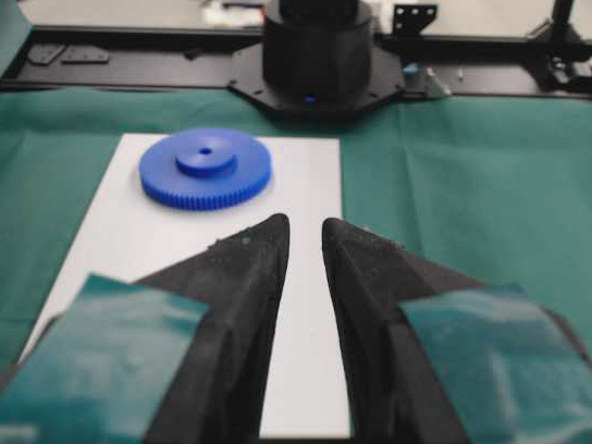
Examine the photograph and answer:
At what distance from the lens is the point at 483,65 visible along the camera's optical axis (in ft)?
2.737

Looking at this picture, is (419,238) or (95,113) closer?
(419,238)

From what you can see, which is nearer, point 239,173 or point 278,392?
point 278,392

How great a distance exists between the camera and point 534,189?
0.640 m

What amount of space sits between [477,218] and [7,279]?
1.271 feet

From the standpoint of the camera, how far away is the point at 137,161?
2.193 feet

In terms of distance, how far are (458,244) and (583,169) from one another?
189 millimetres

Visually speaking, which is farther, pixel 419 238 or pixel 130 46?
pixel 130 46

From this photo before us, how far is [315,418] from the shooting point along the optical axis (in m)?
0.434

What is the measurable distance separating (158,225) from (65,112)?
22.8 centimetres

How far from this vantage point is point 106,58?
820 millimetres

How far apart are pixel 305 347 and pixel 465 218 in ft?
0.668

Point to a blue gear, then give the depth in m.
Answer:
[207, 168], 0.613 m

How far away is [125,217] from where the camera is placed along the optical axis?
0.592 metres

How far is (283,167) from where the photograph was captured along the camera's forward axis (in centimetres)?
67.4

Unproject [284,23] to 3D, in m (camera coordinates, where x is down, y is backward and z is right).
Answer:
(-0.194, -0.671, -0.011)

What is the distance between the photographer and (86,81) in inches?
30.62

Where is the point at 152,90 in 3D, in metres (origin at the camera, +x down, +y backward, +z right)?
(-0.146, -0.767, -0.159)
